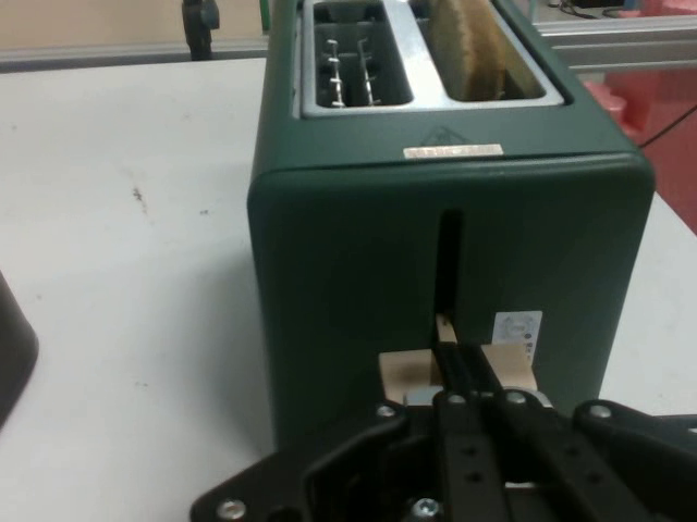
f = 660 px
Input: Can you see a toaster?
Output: Yes.
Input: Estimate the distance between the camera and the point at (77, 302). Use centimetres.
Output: About 41.5 centimetres from the camera.
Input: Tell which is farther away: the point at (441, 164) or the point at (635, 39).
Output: It's the point at (635, 39).
